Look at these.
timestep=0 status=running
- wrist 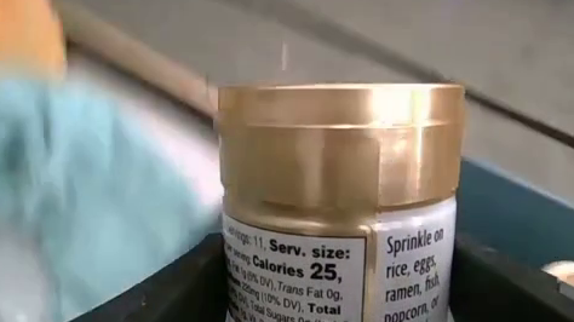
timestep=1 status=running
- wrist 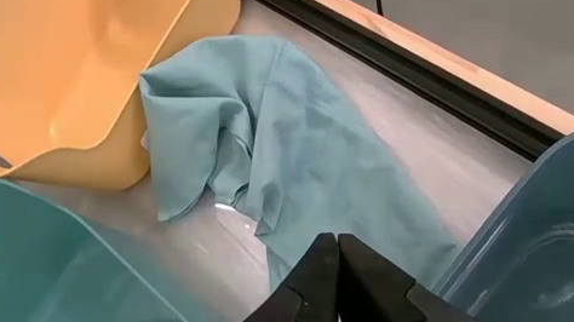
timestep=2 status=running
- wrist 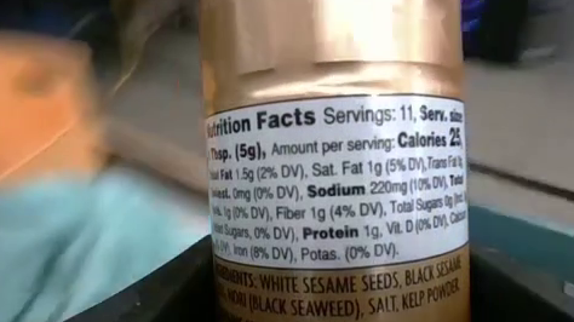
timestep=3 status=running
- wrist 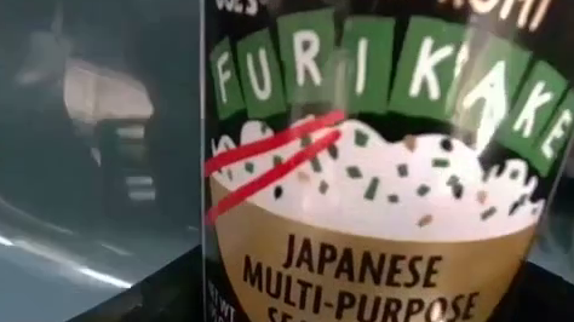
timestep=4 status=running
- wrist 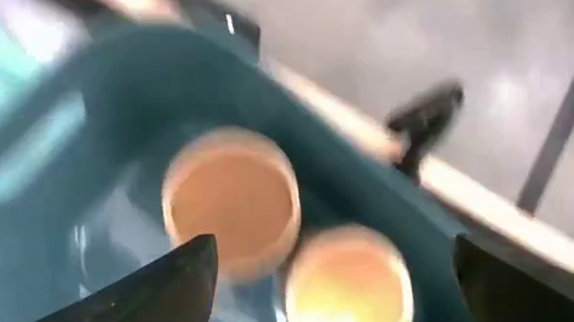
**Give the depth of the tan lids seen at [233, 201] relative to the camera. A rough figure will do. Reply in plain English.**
From the viewpoint of this photo, the tan lids seen at [233, 201] are 17 centimeters away.

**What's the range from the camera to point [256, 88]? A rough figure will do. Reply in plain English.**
From where the picture was taken, point [256, 88] is about 18 centimeters away.

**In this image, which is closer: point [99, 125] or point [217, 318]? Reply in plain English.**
In the comparison between point [99, 125] and point [217, 318], the closer to the camera is point [99, 125].

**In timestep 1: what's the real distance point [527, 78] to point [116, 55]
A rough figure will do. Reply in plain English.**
The distance from point [527, 78] to point [116, 55] is 113 centimeters.

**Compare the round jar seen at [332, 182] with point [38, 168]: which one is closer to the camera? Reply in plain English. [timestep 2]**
In the comparison between the round jar seen at [332, 182] and point [38, 168], the closer to the camera is the round jar seen at [332, 182].

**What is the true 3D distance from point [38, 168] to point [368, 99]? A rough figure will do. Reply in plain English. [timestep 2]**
Taking depth into account, point [38, 168] and point [368, 99] are 37 centimeters apart.

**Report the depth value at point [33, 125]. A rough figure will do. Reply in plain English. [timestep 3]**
Point [33, 125] is at a depth of 10 centimeters.

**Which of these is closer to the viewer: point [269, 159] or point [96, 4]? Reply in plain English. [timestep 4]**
Of the two, point [269, 159] and point [96, 4], the one nearest the camera is point [269, 159].

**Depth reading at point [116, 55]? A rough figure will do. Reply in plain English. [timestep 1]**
Relative to the camera, point [116, 55] sits at a depth of 45 centimeters.

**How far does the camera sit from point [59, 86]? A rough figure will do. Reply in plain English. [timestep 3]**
As far as I can tell, point [59, 86] is 10 centimeters from the camera.

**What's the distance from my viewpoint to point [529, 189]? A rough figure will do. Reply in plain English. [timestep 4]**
Point [529, 189] sits 123 centimeters from the camera.

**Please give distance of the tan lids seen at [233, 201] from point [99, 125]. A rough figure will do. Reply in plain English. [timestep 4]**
Measured point to point, the tan lids seen at [233, 201] and point [99, 125] are 9 centimeters apart.

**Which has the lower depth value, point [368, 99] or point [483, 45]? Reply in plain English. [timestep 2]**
Comparing point [368, 99] with point [483, 45], the nearer to the camera is point [368, 99].

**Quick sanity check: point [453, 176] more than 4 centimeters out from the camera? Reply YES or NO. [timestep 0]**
YES

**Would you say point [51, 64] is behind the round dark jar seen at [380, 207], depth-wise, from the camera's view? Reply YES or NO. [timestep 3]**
YES

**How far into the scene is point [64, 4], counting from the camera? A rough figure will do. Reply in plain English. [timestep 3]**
The range from the camera to point [64, 4] is 10 centimeters.

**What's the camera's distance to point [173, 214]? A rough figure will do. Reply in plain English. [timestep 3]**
The estimated depth of point [173, 214] from the camera is 12 centimeters.

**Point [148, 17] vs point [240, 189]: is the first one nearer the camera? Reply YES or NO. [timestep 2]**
NO

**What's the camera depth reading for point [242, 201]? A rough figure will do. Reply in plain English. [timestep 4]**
The camera sees point [242, 201] at a depth of 17 centimeters.

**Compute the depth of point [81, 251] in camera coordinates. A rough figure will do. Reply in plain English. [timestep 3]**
The picture puts point [81, 251] at a depth of 12 centimeters.

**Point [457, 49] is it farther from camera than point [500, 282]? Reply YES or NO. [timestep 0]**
YES

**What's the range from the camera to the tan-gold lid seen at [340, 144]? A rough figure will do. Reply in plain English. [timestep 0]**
Measured from the camera, the tan-gold lid seen at [340, 144] is 7 centimeters away.

